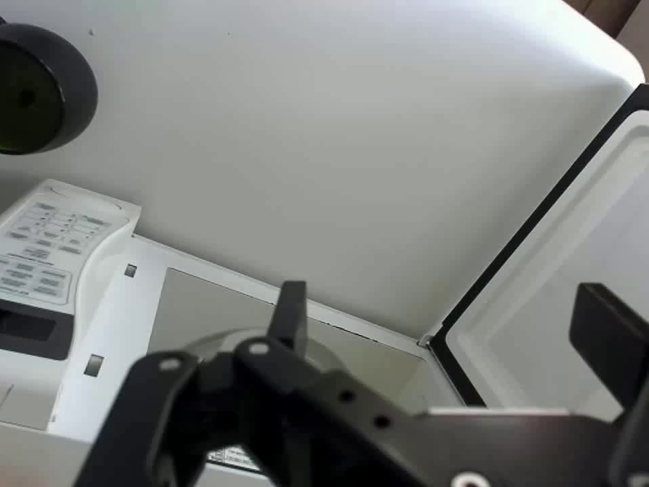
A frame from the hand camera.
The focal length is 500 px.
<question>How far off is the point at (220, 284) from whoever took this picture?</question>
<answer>560 millimetres</answer>
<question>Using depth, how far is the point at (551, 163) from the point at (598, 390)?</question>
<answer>291 millimetres</answer>
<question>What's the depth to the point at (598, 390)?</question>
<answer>454 millimetres</answer>
